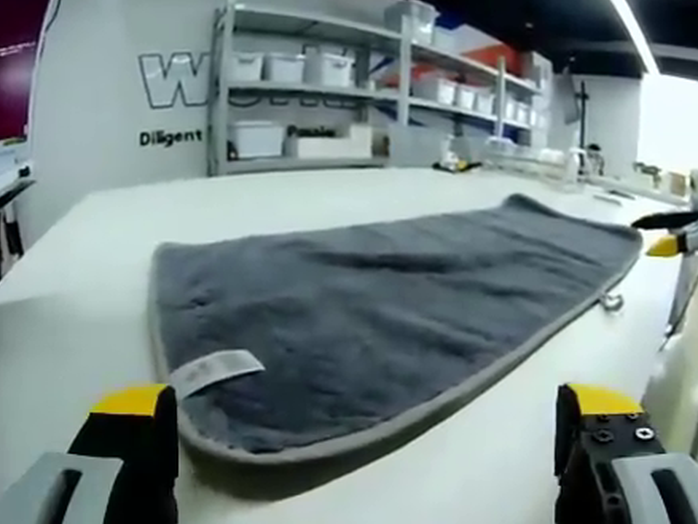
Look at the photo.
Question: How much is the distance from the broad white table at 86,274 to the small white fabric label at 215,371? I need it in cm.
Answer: 26.3

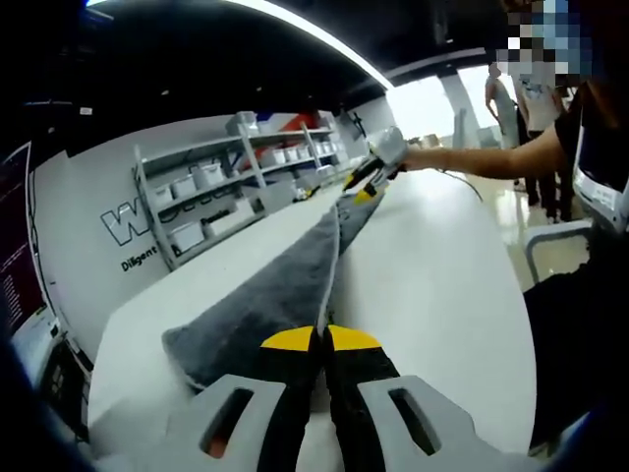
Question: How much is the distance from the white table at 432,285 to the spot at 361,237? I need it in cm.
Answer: 21.2

